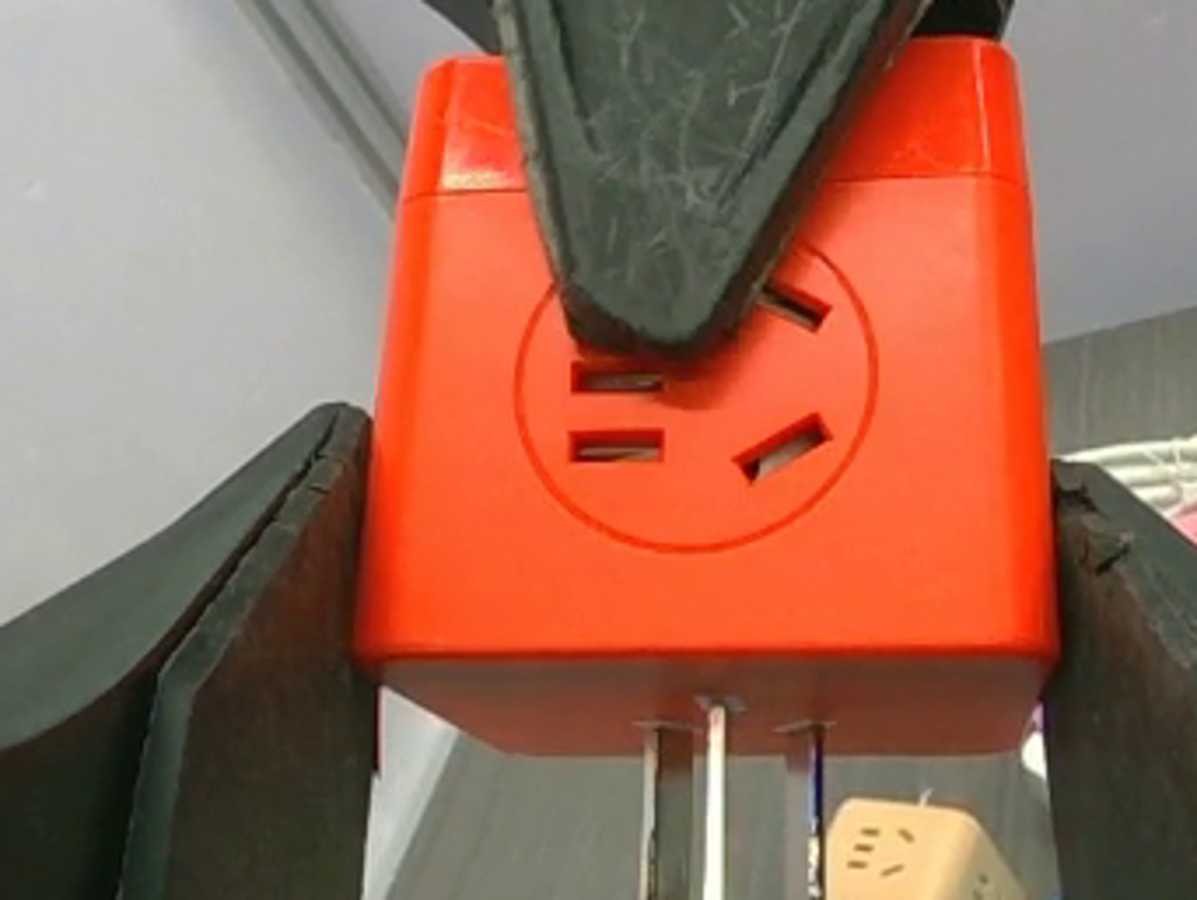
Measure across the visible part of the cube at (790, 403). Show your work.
Physical span ≈ 5.6 cm
Endpoints: (380, 421), (1041, 392)
Span in the image = √((1041 - 380)² + (421 - 392)²) = 662 px
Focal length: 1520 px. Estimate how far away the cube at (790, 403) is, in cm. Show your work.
Depth = focal length × physical span / span in the image = 1520 × 5.6 / 662 = 12.9 cm
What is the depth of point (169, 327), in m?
0.714
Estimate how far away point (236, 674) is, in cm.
9.0
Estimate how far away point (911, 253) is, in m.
0.132
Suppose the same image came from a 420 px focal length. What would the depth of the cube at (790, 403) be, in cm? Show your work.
Depth = focal length × physical span / span in the image = 420 × 5.6 / 662 = 3.6 cm
